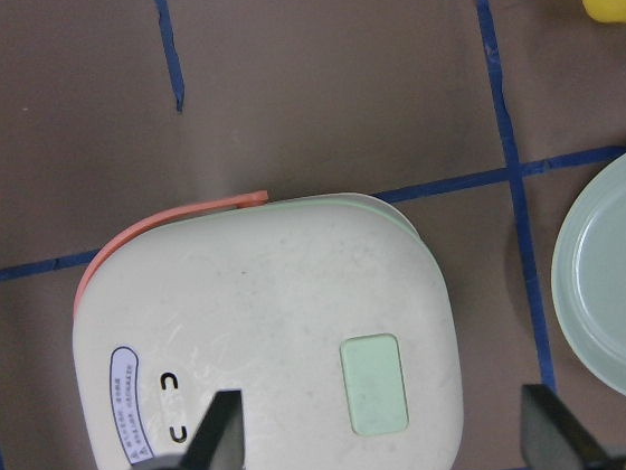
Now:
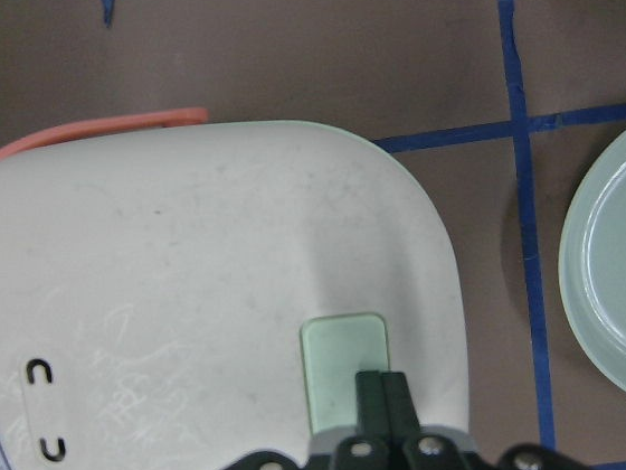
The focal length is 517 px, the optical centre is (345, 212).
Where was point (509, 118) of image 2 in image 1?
[504, 165]
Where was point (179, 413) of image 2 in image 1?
[262, 406]
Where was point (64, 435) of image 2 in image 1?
[185, 424]
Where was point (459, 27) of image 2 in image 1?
[458, 95]
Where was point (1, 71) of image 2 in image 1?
[99, 151]
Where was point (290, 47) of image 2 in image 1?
[322, 120]
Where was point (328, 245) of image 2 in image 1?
[355, 289]
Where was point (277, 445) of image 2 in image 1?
[327, 426]
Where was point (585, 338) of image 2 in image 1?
[579, 346]
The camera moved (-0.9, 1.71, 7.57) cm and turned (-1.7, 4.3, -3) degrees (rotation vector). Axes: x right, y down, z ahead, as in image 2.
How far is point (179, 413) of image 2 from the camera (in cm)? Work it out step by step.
In image 1: (262, 406)
Lens distortion: small
Without the rotation = (262, 406) rotated by (1.7, -4.3, 3) degrees = (213, 386)
Disparity in x = 213 - 179 = 34 px
Pixels from centre = 213 - 345 = -132 px
Depth = (focal length * move right - pixels from centre * move ahead) / disparity = (517 * (-0.9) - (-132) * 7.57) / 34 = (-465.3 - (-999.24)) / 34 = 533.94 / 34 = 15.7 cm
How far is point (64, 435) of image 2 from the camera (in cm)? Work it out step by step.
In image 1: (185, 424)
Lens distortion: small
Without the rotation = (185, 424) rotated by (1.7, -4.3, 3) degrees = (133, 402)
Disparity in x = 133 - 64 = 69 px
Pixels from centre = 133 - 345 = -212 px
Depth = (focal length * move right - pixels from centre * move ahead) / disparity = (517 * (-0.9) - (-212) * 7.57) / 69 = (-465.3 - (-1604.84)) / 69 = 1139.54 / 69 = 16.5 cm
